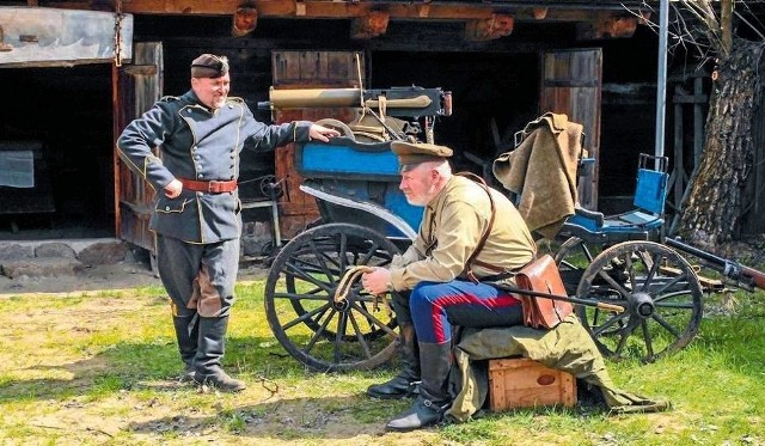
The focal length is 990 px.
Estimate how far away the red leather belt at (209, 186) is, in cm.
542.6
